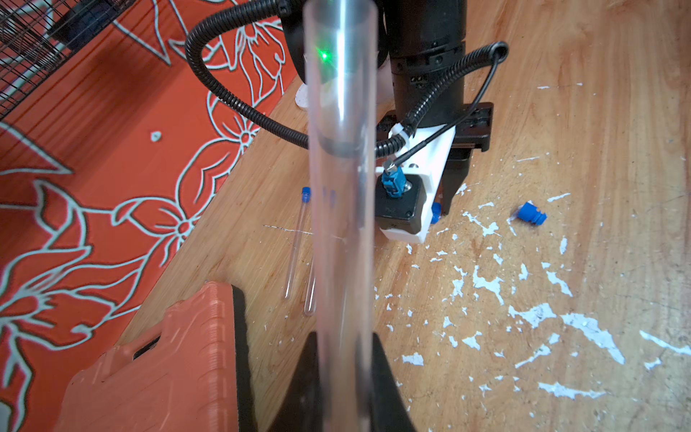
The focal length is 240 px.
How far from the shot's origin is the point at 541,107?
285 mm

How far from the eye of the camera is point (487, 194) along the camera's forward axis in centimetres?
26.4

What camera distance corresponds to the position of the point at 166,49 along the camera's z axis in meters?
0.439

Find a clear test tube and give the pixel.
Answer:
[339,150]

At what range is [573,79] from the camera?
11.18 inches

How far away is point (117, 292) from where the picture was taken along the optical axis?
444mm

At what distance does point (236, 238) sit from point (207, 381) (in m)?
0.216

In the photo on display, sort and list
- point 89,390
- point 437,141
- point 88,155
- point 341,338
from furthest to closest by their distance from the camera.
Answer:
point 88,155, point 89,390, point 437,141, point 341,338

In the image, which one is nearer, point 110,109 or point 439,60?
point 439,60

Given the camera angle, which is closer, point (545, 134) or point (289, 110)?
point (545, 134)

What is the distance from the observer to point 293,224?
374 millimetres

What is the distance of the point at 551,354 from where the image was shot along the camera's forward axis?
0.608 feet

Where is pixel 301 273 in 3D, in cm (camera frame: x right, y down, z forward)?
(-6.5, 8.1, 32.3)

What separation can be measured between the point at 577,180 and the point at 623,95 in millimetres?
108

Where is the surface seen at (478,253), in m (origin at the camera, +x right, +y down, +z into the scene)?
(0.128, 0.042, 0.241)

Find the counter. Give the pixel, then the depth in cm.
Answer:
(560, 112), 27.2 cm

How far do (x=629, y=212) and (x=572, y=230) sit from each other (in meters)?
0.043

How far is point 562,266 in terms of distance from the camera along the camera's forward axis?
207 millimetres

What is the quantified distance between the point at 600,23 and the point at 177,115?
675 millimetres
